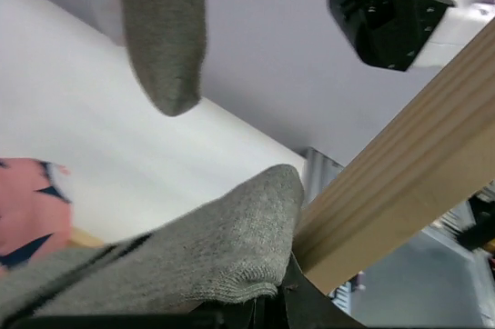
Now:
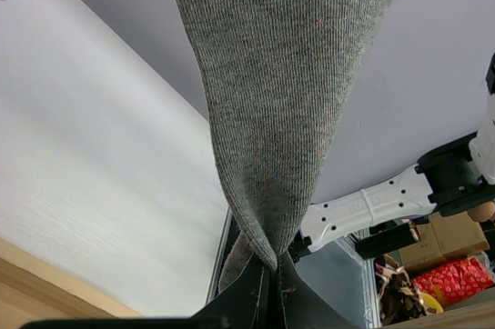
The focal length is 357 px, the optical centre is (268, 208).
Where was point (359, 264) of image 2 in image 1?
[464, 257]
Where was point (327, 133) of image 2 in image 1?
moved
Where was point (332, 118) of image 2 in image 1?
moved
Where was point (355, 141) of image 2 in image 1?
hidden
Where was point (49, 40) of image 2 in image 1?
[123, 90]
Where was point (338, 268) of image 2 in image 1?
[436, 260]
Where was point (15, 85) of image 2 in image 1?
[98, 125]
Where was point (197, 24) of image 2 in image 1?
moved
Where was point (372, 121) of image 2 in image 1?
hidden
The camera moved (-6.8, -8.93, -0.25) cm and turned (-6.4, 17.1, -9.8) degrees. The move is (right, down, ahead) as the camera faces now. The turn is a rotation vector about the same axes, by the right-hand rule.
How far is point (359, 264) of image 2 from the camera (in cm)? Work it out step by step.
Same point in image 1: (464, 257)
Lens distortion: small
With the camera's turn undone = (464, 257) rotated by (6.4, -17.1, 9.8) degrees = (334, 234)
Shift in y = 234 - 264 = -30 px
Pixels from centre = 234 - 208 = 26 px
Depth = (focal length × move down - pixels from centre × move ahead) / shift = (357 × (-8.93) - 26 × (-0.25)) / (-30) = (-3188.01 - (-6.5)) / (-30) = -3181.51 / (-30) = 106.1 cm
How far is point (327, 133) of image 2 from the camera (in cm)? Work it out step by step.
Same point in image 1: it moved, so can't triangulate
Depth ≈ 11.6 cm
